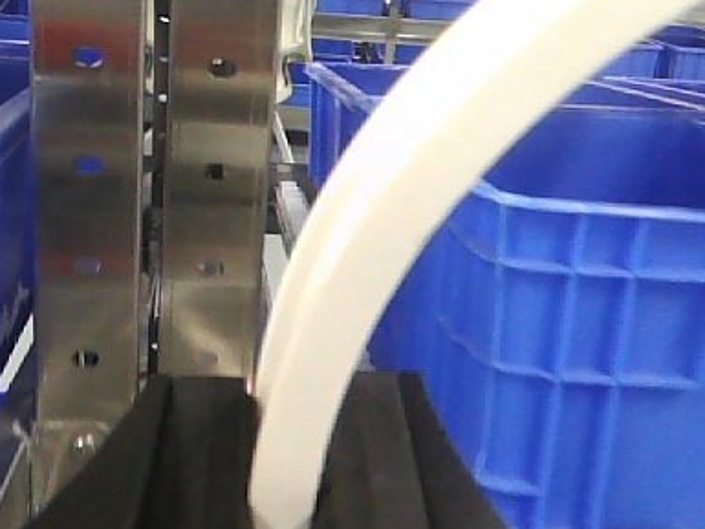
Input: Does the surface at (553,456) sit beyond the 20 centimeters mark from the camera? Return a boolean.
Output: True
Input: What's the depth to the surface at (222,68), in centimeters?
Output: 37 centimeters
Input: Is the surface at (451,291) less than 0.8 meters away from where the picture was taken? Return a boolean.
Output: True
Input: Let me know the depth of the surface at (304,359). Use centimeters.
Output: 9 centimeters
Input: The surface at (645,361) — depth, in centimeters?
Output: 42 centimeters
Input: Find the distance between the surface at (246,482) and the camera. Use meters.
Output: 0.10 meters
